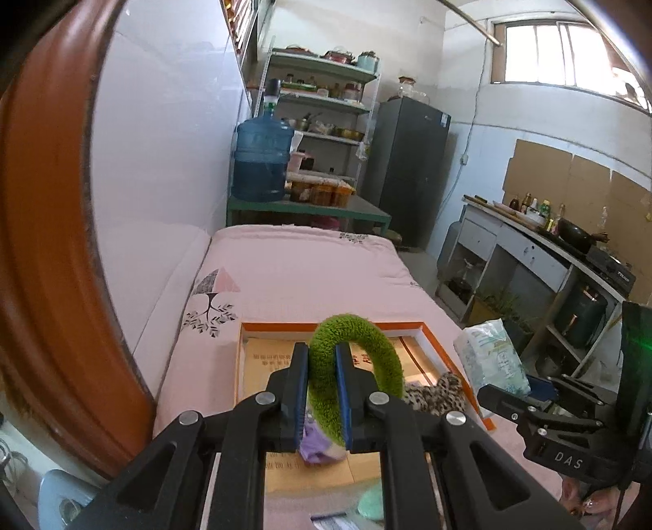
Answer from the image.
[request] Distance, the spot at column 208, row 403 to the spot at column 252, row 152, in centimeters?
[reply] The distance is about 102.6cm.
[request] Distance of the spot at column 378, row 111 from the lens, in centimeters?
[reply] It's 193.3cm away.
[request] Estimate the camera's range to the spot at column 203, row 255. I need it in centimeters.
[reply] Its depth is about 57.2cm.
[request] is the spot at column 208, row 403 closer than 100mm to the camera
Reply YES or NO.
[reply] NO
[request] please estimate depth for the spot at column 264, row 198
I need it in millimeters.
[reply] 1061mm or so.
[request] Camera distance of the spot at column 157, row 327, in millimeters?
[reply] It's about 269mm away.
